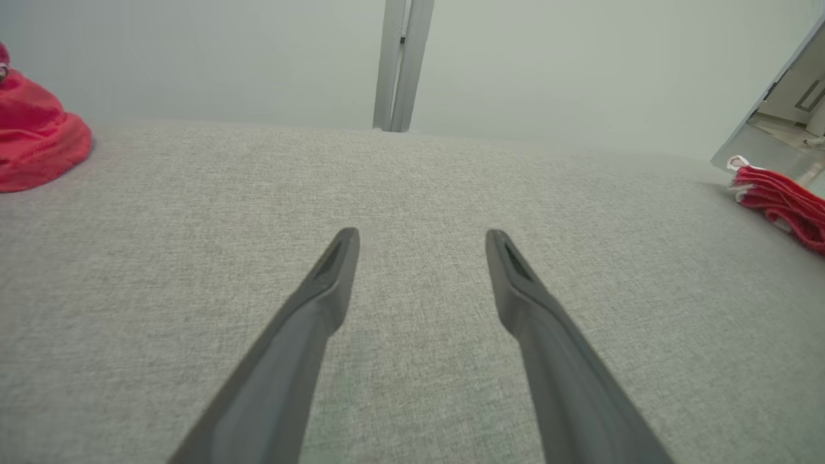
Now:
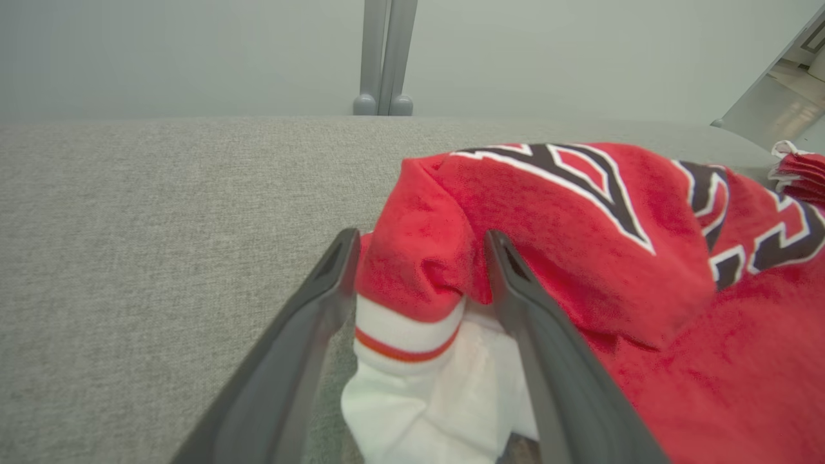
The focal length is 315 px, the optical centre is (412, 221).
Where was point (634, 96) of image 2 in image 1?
[622, 136]
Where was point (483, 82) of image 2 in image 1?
[481, 116]
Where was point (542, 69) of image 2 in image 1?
[535, 108]
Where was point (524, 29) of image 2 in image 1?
[517, 73]
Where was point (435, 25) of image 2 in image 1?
[440, 66]
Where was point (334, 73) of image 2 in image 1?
[352, 101]
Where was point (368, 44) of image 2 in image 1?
[383, 79]
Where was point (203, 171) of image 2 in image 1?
[249, 138]
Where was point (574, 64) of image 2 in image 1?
[564, 105]
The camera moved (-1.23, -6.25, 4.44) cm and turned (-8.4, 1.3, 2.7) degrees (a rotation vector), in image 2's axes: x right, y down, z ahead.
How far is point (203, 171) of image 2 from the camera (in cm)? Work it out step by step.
Match in image 1: (249, 138)
Lens distortion: small
Without the rotation = (249, 138) rotated by (8.4, -1.3, -2.7) degrees = (226, 93)
Parallax in y = 93 - 171 = -78 px
Pixels from centre = 93 - 221 = -128 px
Depth = (focal length × move down - pixels from centre × move ahead) / parallax = (315 × (-6.25) - (-128) × 4.44) / (-78) = (-1968.75 - (-568.32)) / (-78) = -1400.43 / (-78) = 18.0 cm
